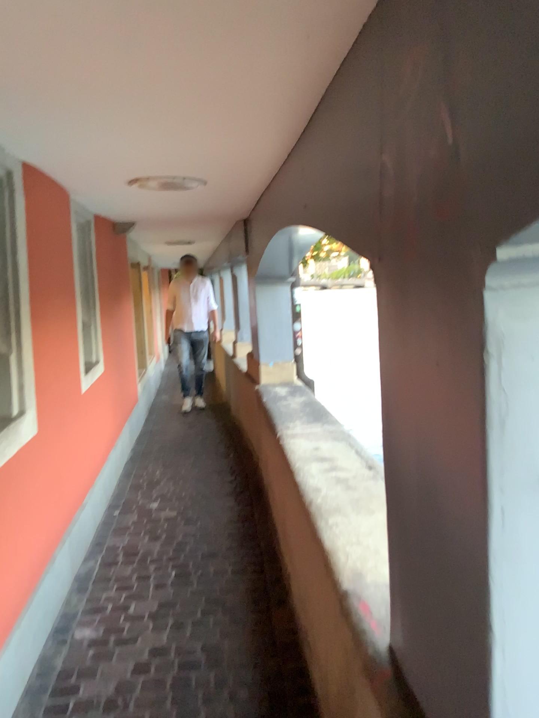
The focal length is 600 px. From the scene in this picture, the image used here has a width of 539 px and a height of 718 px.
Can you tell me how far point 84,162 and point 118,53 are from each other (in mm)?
1349

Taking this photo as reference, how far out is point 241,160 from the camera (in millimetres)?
2600

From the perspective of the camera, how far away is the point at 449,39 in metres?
0.82

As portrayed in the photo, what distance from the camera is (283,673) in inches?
86.7

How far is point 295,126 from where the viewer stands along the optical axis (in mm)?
2051

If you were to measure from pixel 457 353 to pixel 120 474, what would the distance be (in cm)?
399

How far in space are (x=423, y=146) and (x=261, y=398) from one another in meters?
3.41

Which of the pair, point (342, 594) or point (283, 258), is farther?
point (283, 258)

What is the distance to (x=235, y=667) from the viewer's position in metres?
2.25

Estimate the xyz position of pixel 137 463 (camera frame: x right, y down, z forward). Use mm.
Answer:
(-1040, 889, 4738)

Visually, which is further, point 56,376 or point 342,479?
point 56,376

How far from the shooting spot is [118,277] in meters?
4.70

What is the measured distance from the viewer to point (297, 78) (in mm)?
1569

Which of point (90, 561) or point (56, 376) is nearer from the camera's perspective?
point (56, 376)

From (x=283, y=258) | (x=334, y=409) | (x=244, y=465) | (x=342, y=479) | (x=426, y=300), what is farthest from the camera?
(x=244, y=465)

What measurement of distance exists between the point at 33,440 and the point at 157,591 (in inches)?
38.0

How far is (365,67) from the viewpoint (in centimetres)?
123

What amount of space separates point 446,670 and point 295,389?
3212 millimetres

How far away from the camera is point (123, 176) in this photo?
9.82 ft

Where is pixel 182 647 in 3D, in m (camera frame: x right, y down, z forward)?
(-0.34, 1.19, 2.38)

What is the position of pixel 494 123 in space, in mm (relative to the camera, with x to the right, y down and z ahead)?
(264, -267, 697)

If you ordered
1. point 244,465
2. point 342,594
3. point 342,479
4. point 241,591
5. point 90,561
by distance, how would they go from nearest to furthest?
point 342,594 → point 342,479 → point 241,591 → point 90,561 → point 244,465

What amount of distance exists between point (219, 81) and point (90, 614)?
2254 millimetres
